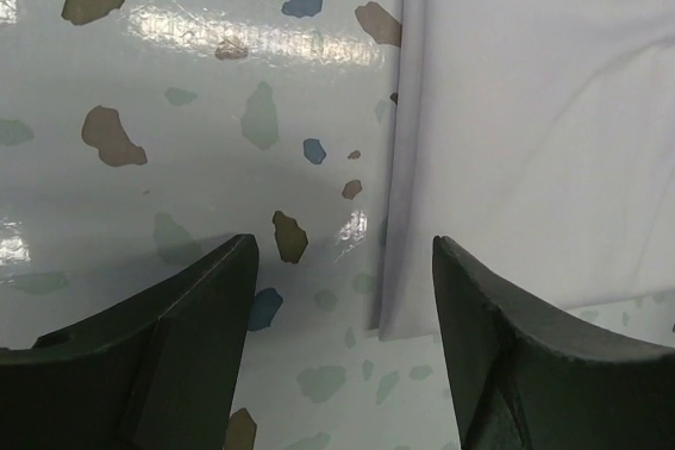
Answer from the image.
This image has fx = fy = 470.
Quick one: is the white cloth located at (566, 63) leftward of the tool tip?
no
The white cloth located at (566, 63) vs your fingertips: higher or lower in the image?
Higher.
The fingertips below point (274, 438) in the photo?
No.
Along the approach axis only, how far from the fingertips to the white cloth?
About 101 mm.
